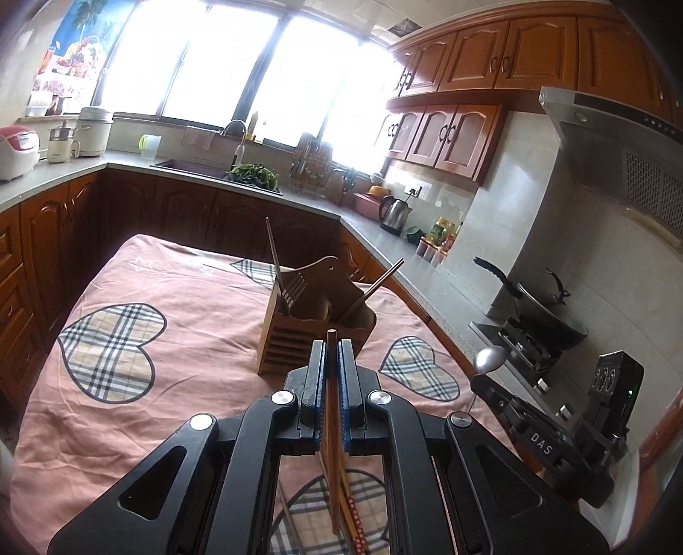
The depth of pixel x=141, y=226 is 118 cm.
As far as I can tell, pixel x=460, y=105 is 103 cm from the camera.
In the real scene, pixel x=141, y=226 and pixel x=432, y=154 are separated by 165 cm, point to point.
From where the picture was taken, pixel x=322, y=249 is about 157 cm away.
The distance between the lens and pixel x=337, y=202 is 184 cm.
Pixel x=253, y=86 lies at roughly 156 cm from the camera.
Pixel x=460, y=105 lies at a distance from pixel x=337, y=202 of about 109 cm.
In this photo, of pixel x=445, y=379 and pixel x=432, y=154, the one closer to the camera is pixel x=445, y=379.
